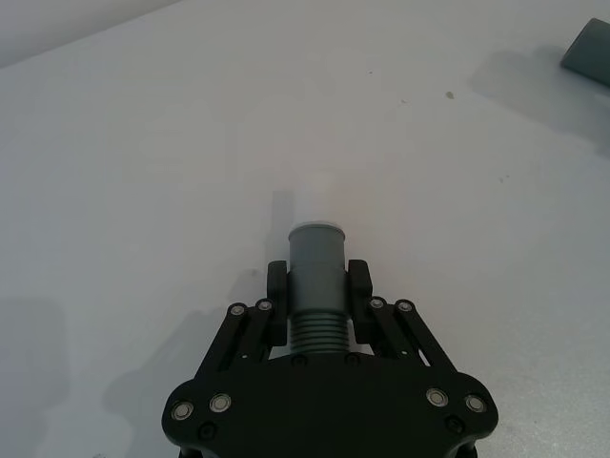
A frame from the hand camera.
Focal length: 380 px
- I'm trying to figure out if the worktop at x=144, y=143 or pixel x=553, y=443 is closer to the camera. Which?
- Of pixel x=553, y=443 and the worktop at x=144, y=143, the one nearer the lens is pixel x=553, y=443.
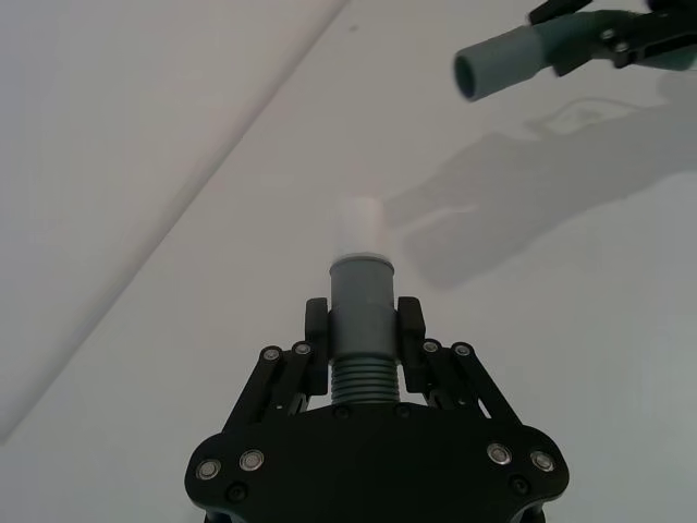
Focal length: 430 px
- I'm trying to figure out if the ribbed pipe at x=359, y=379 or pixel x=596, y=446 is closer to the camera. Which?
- Of pixel x=596, y=446 and the ribbed pipe at x=359, y=379, the one nearer the lens is the ribbed pipe at x=359, y=379.
